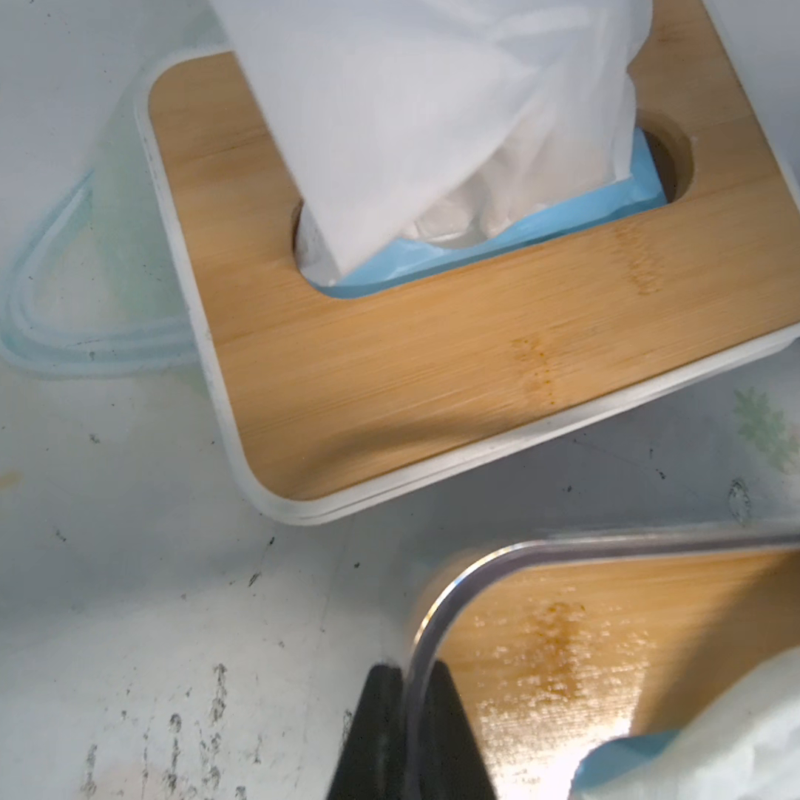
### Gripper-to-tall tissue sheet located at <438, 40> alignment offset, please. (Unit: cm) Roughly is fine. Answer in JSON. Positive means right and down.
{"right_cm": 0, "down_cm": -10}

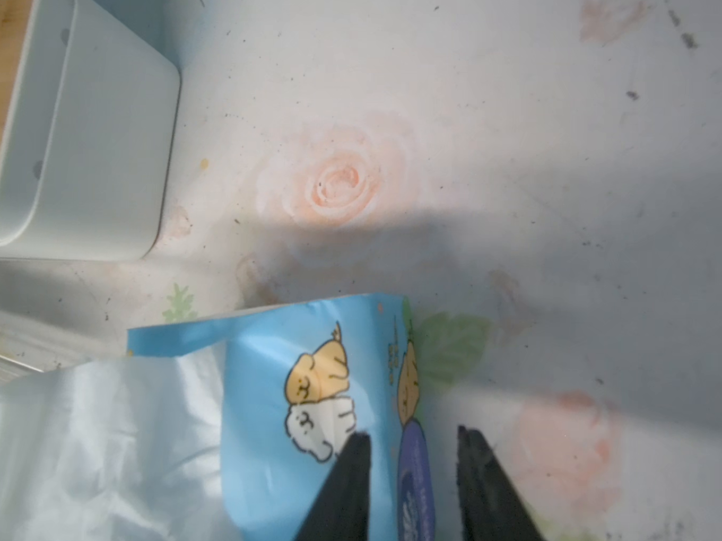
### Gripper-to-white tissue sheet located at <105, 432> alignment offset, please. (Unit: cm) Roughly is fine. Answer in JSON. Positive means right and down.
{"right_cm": -8, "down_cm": 0}

